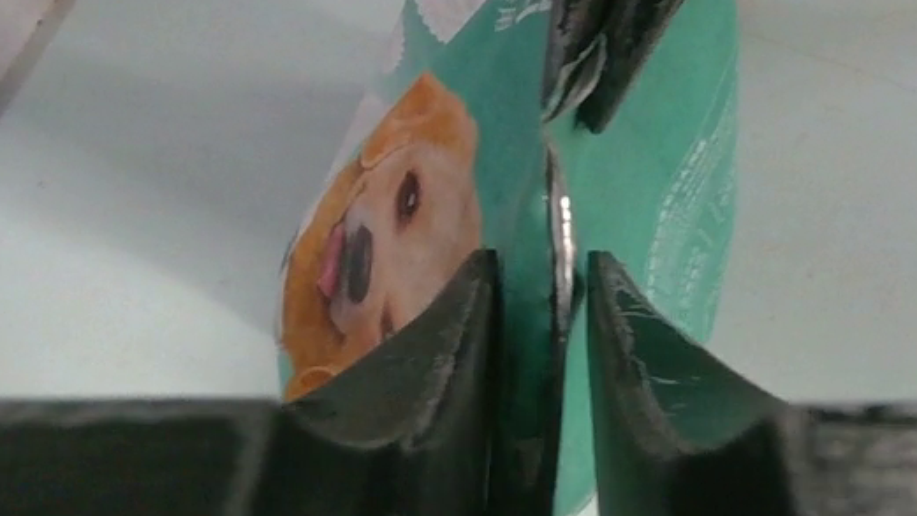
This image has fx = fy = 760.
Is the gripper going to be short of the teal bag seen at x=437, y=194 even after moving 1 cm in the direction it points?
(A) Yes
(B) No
(A) Yes
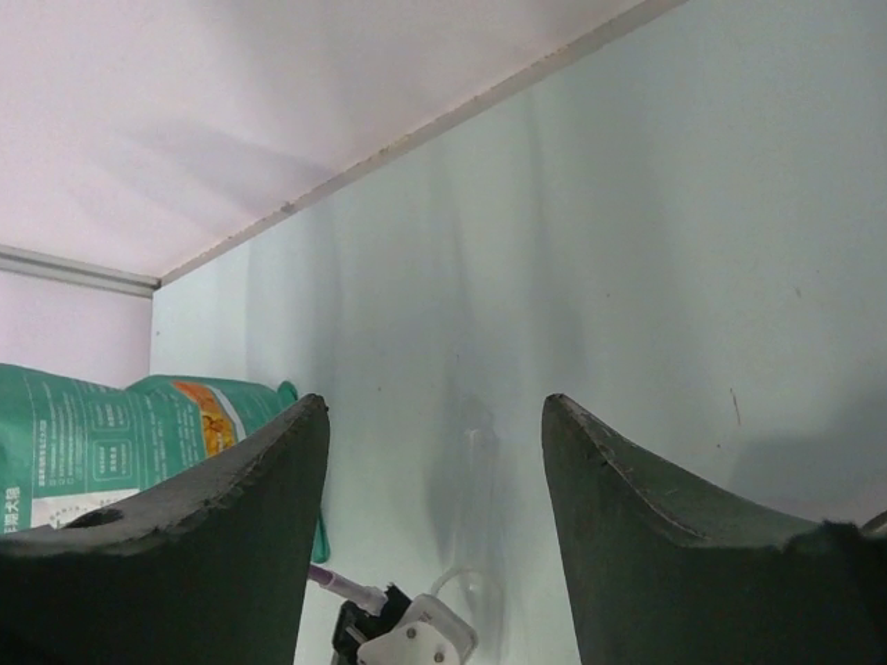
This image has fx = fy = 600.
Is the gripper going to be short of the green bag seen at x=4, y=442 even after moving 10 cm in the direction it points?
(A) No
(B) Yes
(B) Yes
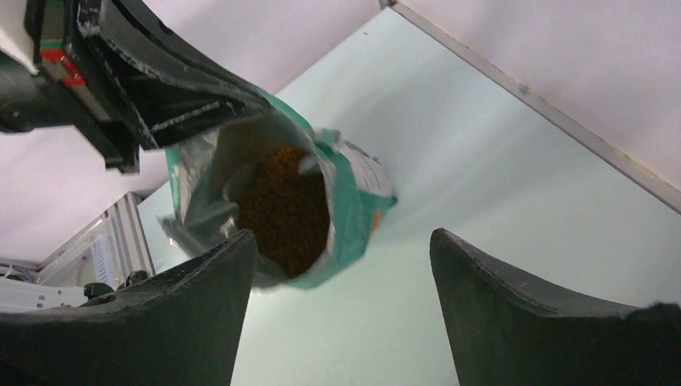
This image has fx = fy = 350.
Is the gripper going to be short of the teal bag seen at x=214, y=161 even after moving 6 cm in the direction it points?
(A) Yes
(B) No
(A) Yes
